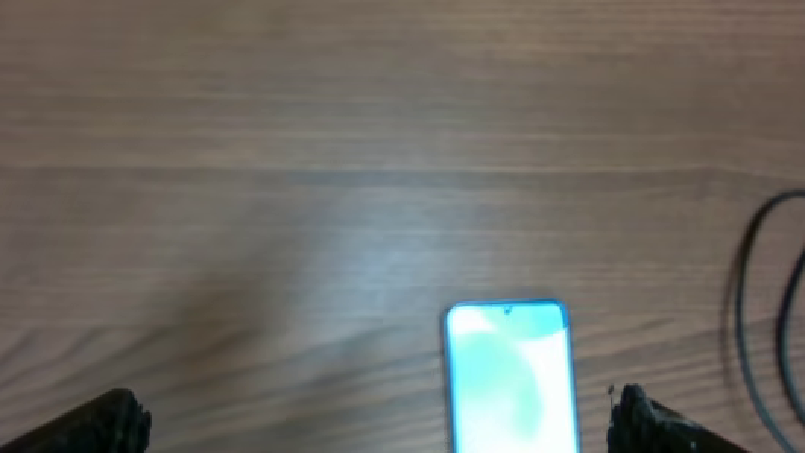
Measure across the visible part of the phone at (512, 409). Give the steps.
Real size ≈ 7.5 cm
Opposite edges: (451, 414), (575, 405)
Apparent size = √((575 − 451)² + (414 − 405)²) = 124 px
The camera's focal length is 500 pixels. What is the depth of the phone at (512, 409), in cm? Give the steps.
Depth = focal length × real size / apparent size = 500 × 7.5 / 124 = 30.2 cm
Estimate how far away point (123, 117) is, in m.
0.279
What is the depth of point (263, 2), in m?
0.301
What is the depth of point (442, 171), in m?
0.305
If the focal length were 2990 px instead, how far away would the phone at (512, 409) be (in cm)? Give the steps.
Depth = focal length × real size / apparent size = 2990 × 7.5 / 124 = 180.8 cm
